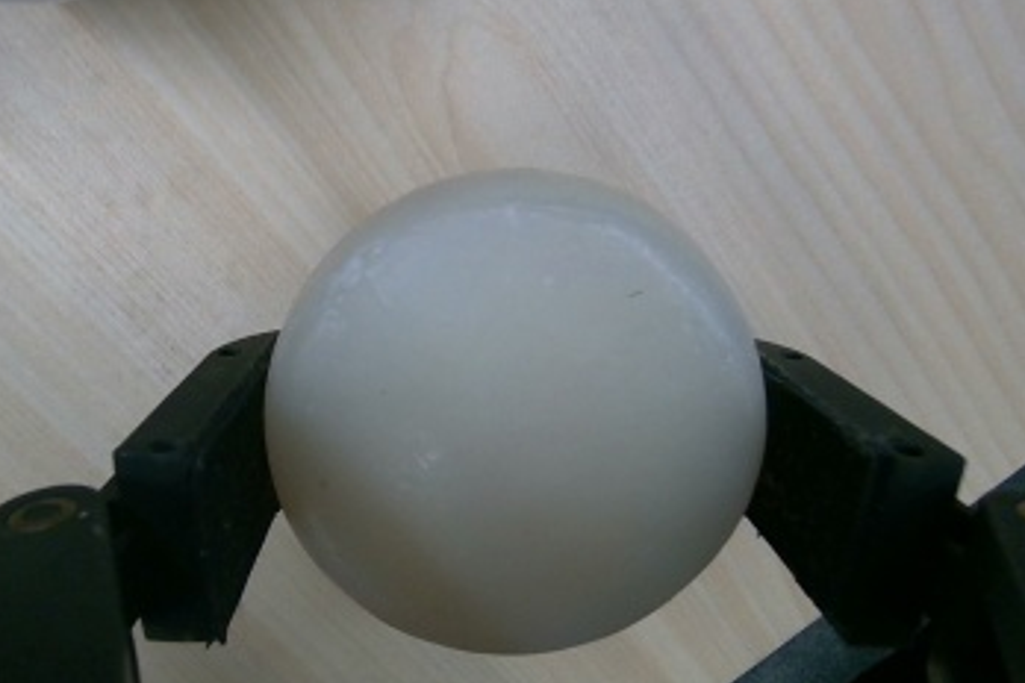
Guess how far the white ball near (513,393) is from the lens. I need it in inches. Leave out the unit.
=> 2.9
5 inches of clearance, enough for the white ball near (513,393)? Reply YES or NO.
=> YES
